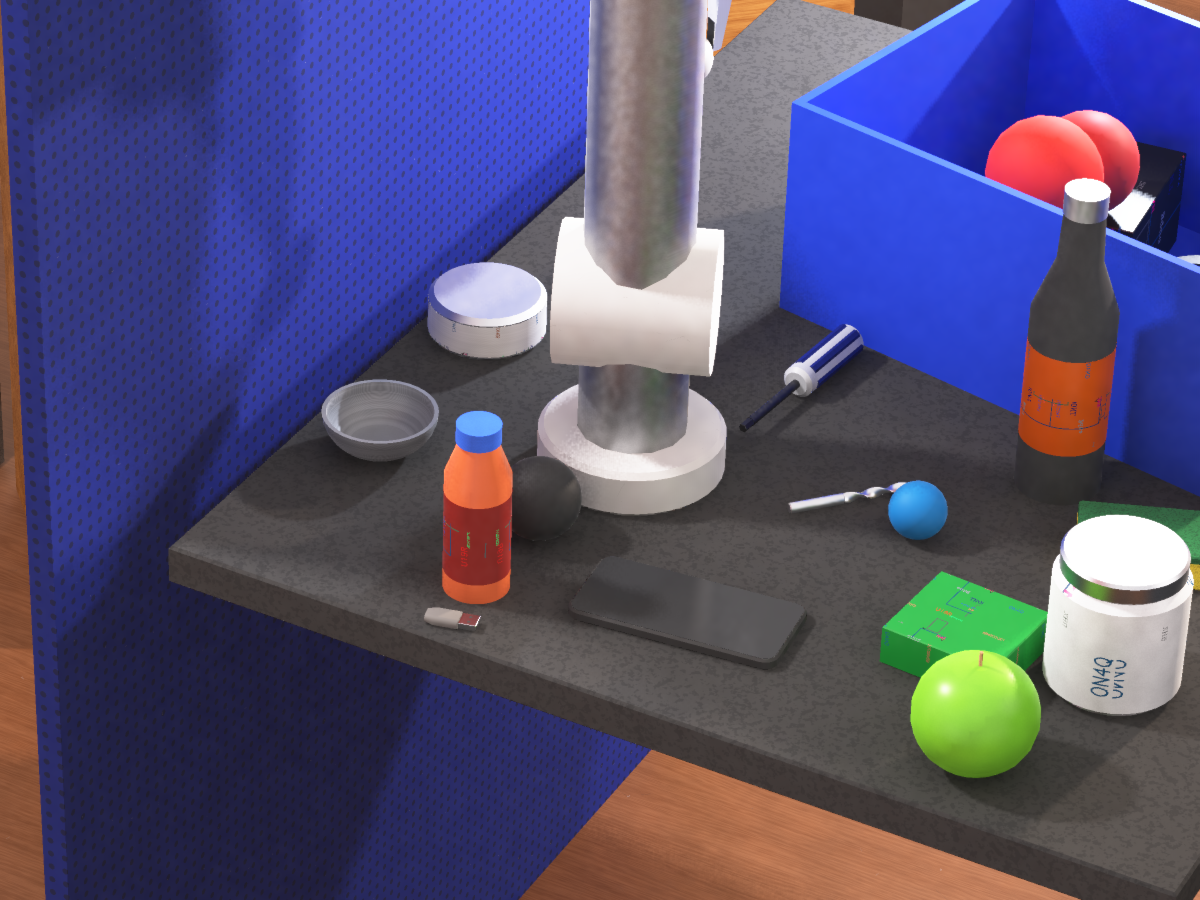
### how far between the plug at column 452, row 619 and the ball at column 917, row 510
About 1.1 ft

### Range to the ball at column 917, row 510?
About 9.8 ft

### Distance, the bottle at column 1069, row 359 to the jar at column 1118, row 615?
About 0.8 ft

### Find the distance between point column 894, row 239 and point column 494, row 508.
About 1.4 ft

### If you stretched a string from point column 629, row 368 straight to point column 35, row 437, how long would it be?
About 1.3 ft

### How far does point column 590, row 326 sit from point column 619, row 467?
About 0.4 ft

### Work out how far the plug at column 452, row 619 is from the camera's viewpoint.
About 9.5 ft

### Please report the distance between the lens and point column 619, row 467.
About 9.8 ft

